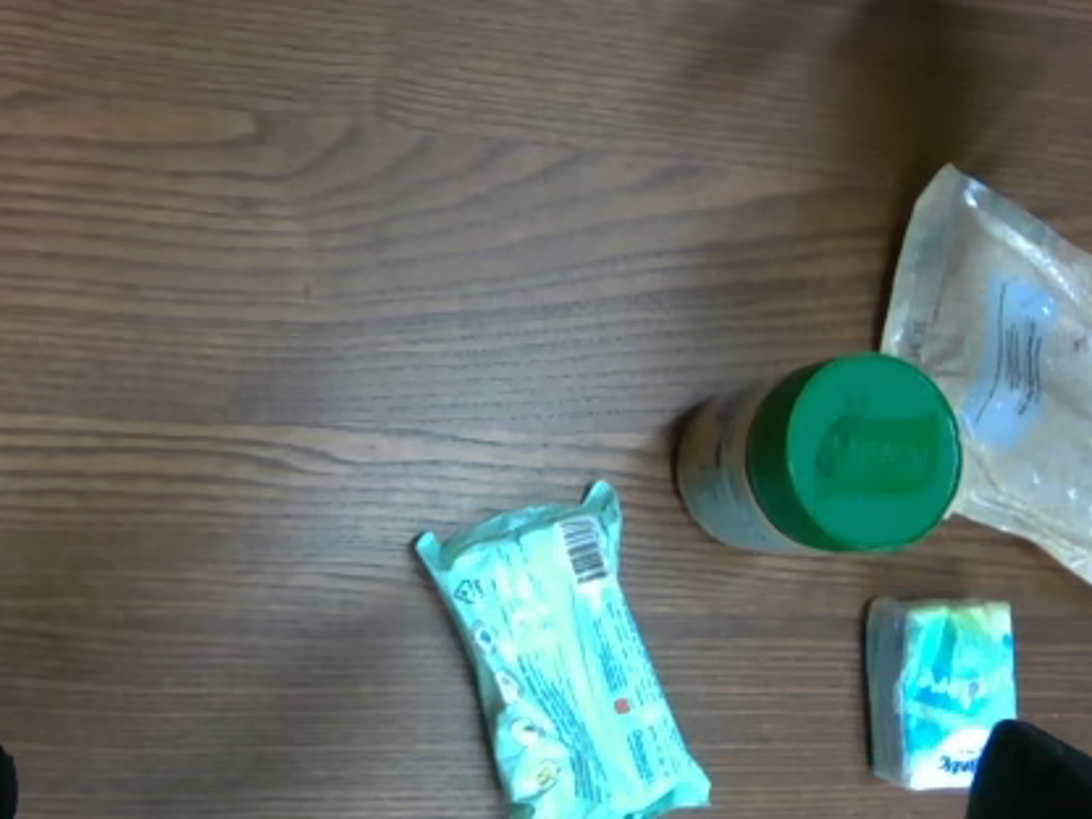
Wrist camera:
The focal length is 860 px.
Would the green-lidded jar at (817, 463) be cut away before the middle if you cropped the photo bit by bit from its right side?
yes

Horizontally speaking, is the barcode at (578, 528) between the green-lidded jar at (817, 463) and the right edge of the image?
no

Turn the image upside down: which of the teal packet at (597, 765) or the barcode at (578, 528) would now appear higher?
the teal packet

